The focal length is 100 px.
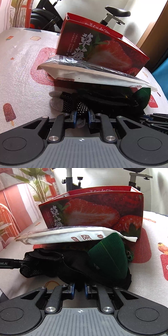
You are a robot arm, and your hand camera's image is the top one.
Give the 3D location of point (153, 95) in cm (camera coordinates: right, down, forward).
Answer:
(35.6, 5.5, 39.8)

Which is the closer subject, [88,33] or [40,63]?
[88,33]

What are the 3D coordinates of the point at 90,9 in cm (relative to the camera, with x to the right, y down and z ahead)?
(7.3, -86.0, 86.8)

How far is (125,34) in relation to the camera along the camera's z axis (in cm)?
83.3

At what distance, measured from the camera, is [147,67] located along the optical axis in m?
0.783

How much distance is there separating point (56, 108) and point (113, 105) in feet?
0.338

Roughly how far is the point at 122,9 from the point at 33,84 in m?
0.934

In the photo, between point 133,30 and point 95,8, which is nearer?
point 133,30

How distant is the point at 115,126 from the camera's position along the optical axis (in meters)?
0.089

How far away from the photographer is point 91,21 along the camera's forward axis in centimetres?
37.4

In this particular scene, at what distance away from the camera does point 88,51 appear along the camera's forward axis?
9.70 inches

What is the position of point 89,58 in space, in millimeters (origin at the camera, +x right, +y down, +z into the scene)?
(16, -72, 263)

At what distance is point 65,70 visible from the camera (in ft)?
0.432

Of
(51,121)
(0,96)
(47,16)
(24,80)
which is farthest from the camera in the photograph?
(47,16)

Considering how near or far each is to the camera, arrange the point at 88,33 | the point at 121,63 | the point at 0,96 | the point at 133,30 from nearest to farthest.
the point at 0,96, the point at 88,33, the point at 121,63, the point at 133,30

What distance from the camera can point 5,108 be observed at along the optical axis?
0.127 metres

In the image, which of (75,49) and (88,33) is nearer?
(88,33)

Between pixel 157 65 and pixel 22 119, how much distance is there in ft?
3.504

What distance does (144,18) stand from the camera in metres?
0.580

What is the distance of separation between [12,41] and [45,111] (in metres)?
0.308

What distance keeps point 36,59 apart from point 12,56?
8.0cm

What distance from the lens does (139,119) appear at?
16.7 cm

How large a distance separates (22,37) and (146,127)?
1.494 ft
